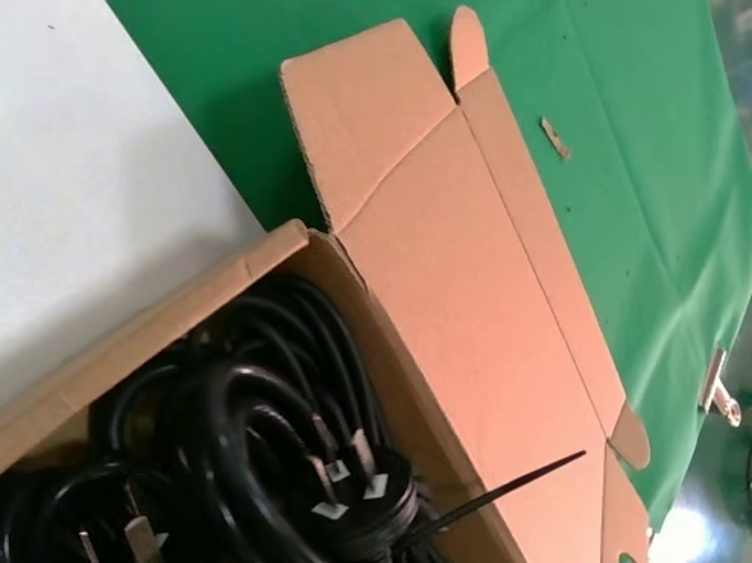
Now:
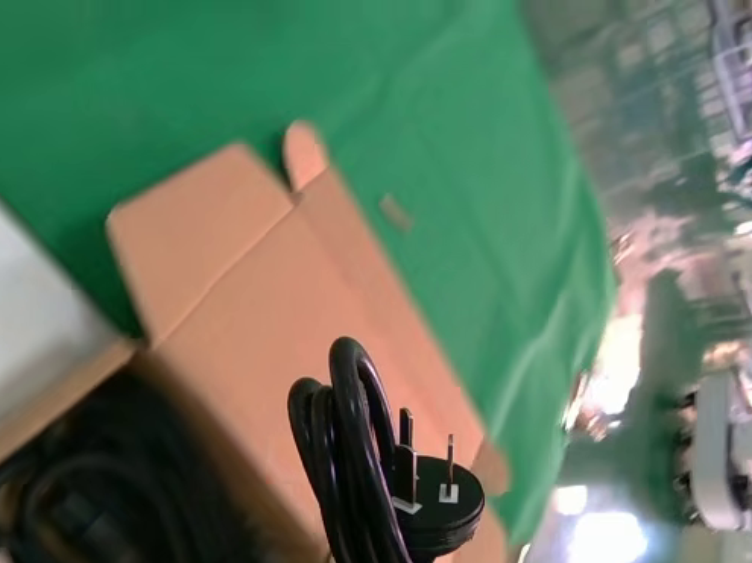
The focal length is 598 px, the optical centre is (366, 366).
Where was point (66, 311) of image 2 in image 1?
[209, 196]
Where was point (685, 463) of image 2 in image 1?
out of view
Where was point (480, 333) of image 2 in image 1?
[628, 288]
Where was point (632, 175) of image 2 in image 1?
hidden
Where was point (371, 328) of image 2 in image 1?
[527, 265]
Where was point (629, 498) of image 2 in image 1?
[702, 495]
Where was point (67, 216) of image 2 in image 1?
[217, 80]
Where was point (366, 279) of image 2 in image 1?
[523, 208]
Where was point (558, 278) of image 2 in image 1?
[706, 237]
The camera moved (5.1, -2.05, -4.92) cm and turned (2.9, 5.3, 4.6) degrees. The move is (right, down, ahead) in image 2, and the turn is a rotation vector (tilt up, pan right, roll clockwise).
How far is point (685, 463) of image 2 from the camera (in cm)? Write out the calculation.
In image 1: out of view, so can't triangulate
Depth ≈ 312.5 cm
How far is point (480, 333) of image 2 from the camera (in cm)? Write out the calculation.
In image 1: (628, 288)
Lens distortion: small
Without the rotation = (628, 288) rotated by (-2.9, -5.3, -4.6) degrees = (558, 303)
Disparity in x = 558 - 480 = 78 px
Pixels from centre = 558 - 366 = 192 px
Depth = (focal length × move right - pixels from centre × move ahead) / disparity = (598 × 5.1 - 192 × (-4.92)) / 78 = (3049.8 - (-944.64)) / 78 = 3994.44 / 78 = 51.2 cm
